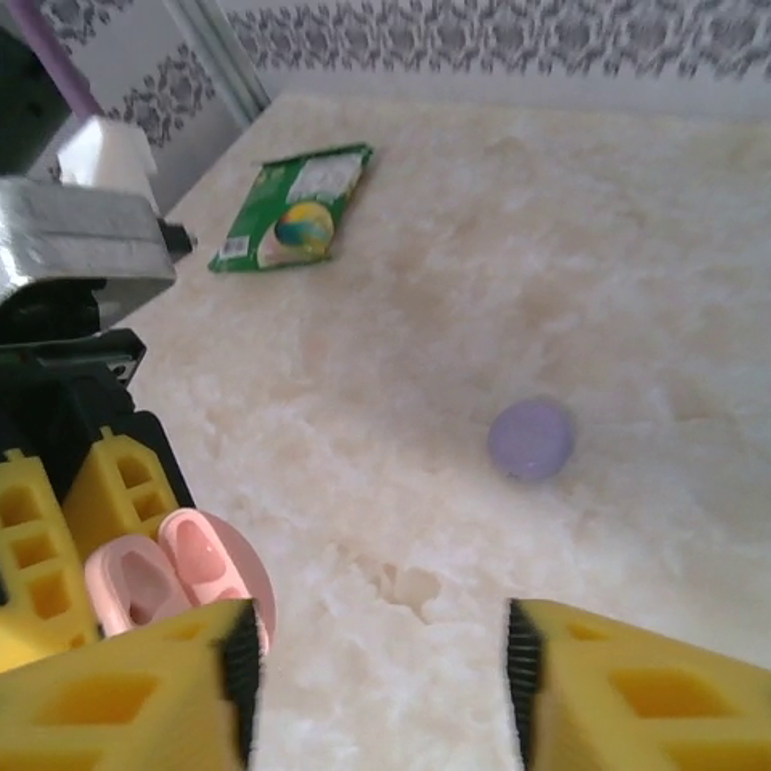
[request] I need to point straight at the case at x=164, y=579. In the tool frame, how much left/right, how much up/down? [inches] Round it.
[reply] To center the case at x=164, y=579 on the tool axis, the gripper moves 2 inches left and 2 inches down.
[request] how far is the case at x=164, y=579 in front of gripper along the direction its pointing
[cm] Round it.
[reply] Still 6 centimetres.
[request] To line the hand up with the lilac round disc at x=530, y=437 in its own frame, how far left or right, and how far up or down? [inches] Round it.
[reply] It's 3 inches right and 4 inches down in the gripper's frame.
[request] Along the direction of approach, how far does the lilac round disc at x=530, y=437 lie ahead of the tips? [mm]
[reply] About 255 millimetres, forward only.
